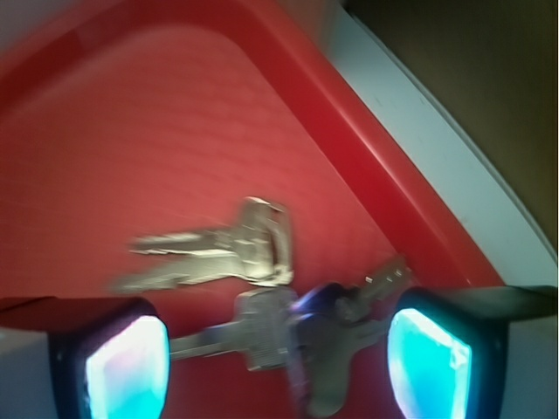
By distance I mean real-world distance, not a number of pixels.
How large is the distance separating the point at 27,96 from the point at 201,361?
12.9 cm

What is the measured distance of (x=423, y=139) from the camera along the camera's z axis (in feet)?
0.382

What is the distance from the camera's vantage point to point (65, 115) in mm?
112

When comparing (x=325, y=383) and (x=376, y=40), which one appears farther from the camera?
(x=376, y=40)

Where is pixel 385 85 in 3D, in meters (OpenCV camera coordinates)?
(0.052, -0.056, 0.122)

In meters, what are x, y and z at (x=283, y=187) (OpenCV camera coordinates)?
(0.007, -0.010, 0.107)

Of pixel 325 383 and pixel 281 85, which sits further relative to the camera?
pixel 281 85

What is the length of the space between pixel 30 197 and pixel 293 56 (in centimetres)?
11.3

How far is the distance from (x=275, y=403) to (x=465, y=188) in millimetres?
108

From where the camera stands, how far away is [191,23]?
0.122 meters

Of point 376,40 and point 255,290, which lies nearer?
point 255,290

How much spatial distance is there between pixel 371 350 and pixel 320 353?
0.018 metres

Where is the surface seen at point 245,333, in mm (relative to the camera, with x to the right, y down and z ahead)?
(-6, 39, 94)

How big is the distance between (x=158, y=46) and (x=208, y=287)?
0.339 ft

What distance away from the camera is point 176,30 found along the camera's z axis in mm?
122

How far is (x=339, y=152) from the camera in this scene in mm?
105

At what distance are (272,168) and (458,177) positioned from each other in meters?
0.076

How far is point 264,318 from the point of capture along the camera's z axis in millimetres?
94

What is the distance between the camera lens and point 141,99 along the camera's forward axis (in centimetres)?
11.4

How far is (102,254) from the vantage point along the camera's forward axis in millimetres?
100

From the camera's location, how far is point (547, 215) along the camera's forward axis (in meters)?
0.106
